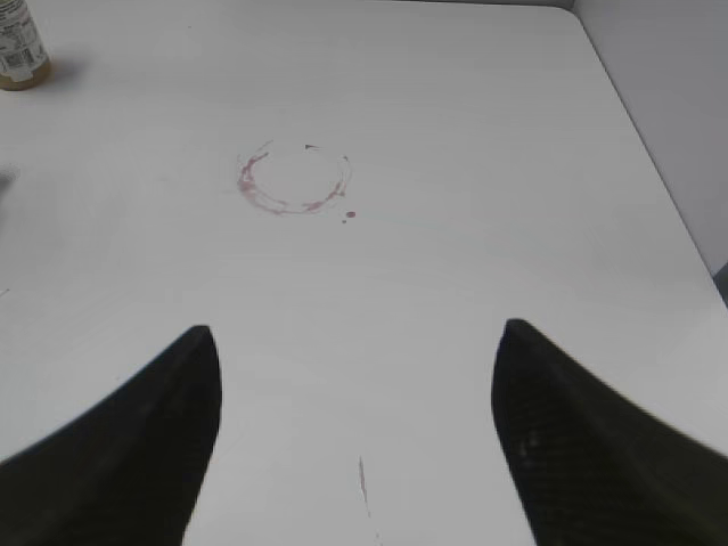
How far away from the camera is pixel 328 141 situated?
1.564ft

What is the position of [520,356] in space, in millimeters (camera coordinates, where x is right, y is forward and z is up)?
(29, 106, -16)

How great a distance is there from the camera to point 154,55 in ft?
1.75

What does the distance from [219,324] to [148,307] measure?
4.8 cm

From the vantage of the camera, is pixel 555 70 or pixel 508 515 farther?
pixel 555 70

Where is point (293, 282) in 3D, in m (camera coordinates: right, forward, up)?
(-0.049, 0.388, -0.006)

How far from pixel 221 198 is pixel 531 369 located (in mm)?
364

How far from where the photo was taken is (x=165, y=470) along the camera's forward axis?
0.09 metres

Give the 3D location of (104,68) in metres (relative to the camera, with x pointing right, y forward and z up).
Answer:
(-0.240, 0.515, 0.189)

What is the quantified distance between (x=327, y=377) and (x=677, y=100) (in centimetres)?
36.9

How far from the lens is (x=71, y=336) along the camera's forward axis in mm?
352

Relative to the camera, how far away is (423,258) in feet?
1.34

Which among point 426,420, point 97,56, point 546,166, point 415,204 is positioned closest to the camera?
point 426,420

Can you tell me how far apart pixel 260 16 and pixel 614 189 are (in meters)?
0.40

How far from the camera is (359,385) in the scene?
34.6cm

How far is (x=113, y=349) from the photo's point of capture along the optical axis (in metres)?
0.35

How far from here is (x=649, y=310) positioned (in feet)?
1.29

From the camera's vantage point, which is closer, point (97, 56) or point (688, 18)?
point (688, 18)

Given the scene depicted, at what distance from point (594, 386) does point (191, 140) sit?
43.4 cm

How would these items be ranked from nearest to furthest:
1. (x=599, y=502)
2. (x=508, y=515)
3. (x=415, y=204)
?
(x=599, y=502)
(x=508, y=515)
(x=415, y=204)

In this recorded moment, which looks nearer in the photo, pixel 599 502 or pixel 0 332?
pixel 599 502

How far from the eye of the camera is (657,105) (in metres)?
0.49

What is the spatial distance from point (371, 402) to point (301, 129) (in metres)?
0.26
